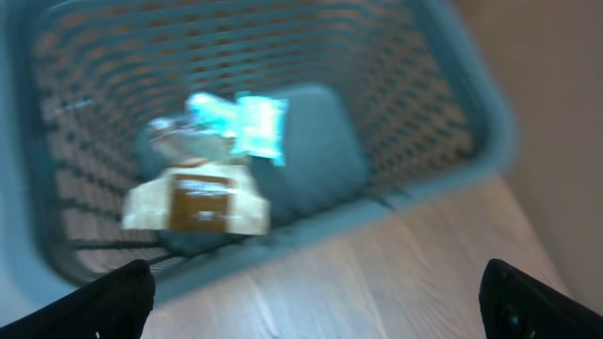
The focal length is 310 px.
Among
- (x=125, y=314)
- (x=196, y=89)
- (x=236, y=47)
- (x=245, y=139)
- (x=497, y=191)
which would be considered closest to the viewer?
(x=125, y=314)

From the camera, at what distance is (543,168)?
1.878 ft

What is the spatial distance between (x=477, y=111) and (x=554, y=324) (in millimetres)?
290

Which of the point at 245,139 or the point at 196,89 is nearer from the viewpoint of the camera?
the point at 196,89

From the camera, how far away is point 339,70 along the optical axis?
51.7 centimetres

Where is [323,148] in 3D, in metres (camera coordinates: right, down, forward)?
(0.037, -0.039, 0.540)

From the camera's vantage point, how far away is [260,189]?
1.618 ft

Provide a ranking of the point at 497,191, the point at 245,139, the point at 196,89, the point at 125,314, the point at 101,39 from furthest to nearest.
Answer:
the point at 497,191 > the point at 245,139 > the point at 196,89 > the point at 101,39 > the point at 125,314

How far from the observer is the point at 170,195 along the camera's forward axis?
34.8 cm

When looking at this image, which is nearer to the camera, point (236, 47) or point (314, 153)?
point (236, 47)

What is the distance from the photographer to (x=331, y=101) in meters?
0.569

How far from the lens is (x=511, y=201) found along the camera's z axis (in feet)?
2.073

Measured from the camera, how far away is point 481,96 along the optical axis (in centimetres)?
30.2

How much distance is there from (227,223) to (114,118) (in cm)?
22.1

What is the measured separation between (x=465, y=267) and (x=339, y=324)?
26.4 centimetres

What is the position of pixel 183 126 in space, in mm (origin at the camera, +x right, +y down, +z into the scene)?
(-185, -68, 473)

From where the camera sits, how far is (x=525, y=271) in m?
0.587

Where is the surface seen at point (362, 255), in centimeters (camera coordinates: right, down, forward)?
(10.3, 14.7, 52.8)

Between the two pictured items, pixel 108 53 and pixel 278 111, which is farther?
pixel 278 111

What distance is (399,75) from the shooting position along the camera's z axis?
39.7 cm

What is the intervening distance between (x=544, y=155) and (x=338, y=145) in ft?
1.268

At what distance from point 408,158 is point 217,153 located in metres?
0.279

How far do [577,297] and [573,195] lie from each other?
21.1 centimetres
